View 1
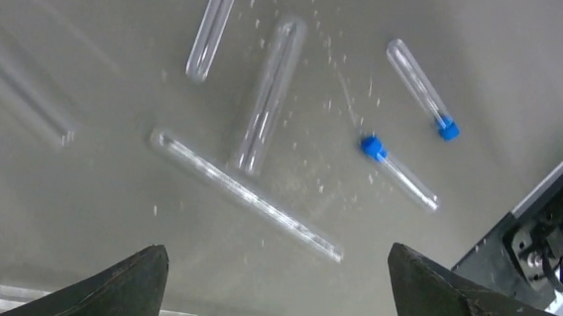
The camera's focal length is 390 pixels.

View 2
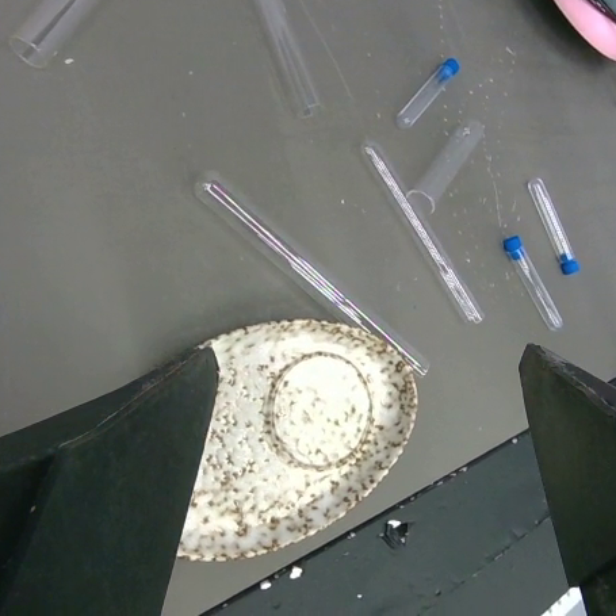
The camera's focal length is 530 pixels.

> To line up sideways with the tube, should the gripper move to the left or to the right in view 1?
right
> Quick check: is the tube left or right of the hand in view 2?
left
